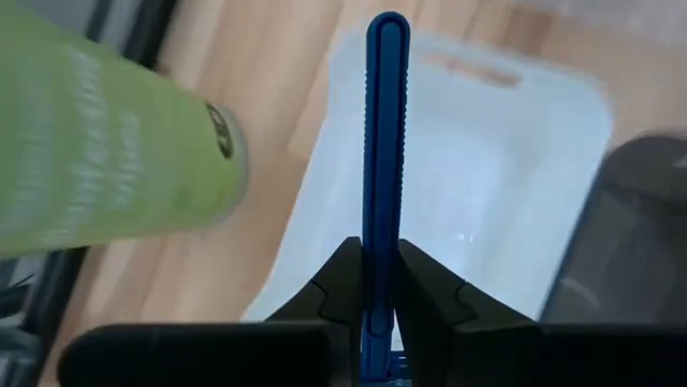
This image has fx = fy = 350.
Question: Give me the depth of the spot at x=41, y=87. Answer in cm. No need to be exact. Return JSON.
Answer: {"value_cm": 12}

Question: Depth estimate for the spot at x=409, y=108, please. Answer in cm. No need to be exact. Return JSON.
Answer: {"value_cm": 25}

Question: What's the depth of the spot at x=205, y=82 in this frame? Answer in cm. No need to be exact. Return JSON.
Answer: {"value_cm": 28}

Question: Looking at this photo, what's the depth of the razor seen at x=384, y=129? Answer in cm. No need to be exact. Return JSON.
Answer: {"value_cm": 8}

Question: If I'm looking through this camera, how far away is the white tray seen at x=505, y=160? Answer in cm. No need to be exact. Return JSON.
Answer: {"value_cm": 24}

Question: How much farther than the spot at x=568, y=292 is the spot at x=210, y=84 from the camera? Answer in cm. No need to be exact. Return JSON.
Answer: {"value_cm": 4}

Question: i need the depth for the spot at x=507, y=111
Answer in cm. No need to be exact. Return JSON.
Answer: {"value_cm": 24}

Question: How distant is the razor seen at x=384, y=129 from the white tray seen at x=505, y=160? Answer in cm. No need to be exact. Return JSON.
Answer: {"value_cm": 18}

